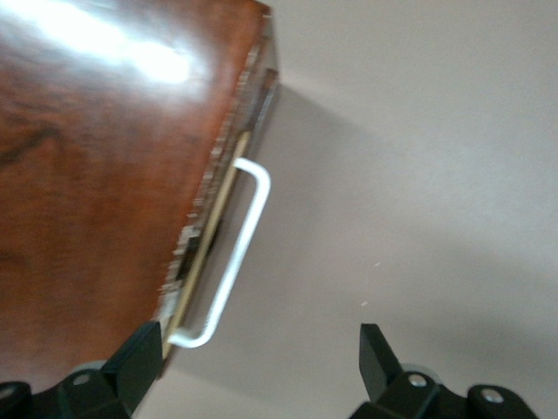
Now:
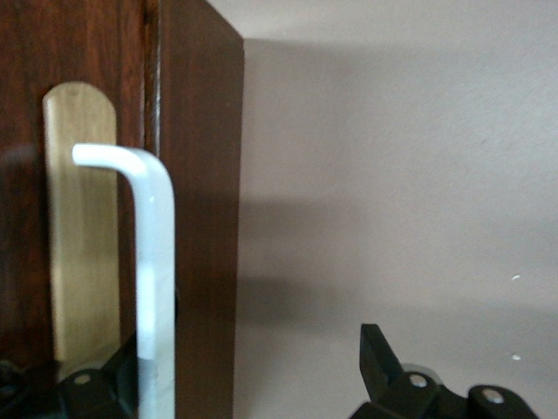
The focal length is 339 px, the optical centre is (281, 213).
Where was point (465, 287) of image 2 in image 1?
[351, 264]
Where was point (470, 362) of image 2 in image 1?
[341, 303]
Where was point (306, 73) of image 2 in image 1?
[310, 121]
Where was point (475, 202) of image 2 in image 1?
[371, 223]
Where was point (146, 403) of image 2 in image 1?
[226, 273]
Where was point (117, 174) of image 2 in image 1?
[233, 166]
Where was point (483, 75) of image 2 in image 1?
[396, 162]
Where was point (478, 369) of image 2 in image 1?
[343, 307]
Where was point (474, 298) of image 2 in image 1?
[354, 271]
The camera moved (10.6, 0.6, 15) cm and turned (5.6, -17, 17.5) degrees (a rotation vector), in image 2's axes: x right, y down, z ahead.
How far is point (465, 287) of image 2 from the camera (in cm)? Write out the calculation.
In image 1: (351, 264)
Lens distortion: small
Without the rotation = (351, 264) rotated by (-5.6, 17, -17.5) degrees = (487, 263)
Disparity in y = 263 - 287 = -24 px
Pixels from centre = 263 - 213 = 50 px
Depth = (focal length * move down - pixels from centre * move ahead) / disparity = (339 * 0.6 - 50 * 15) / (-24) = (203.4 - 750) / (-24) = -546.6 / (-24) = 22.8 cm
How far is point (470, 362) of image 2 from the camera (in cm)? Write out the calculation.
In image 1: (341, 303)
Lens distortion: small
Without the rotation = (341, 303) rotated by (-5.6, 17, -17.5) degrees = (491, 310)
Disparity in y = 310 - 362 = -52 px
Pixels from centre = 310 - 213 = 97 px
Depth = (focal length * move down - pixels from centre * move ahead) / disparity = (339 * 0.6 - 97 * 15) / (-52) = (203.4 - 1455) / (-52) = -1251.6 / (-52) = 24.1 cm
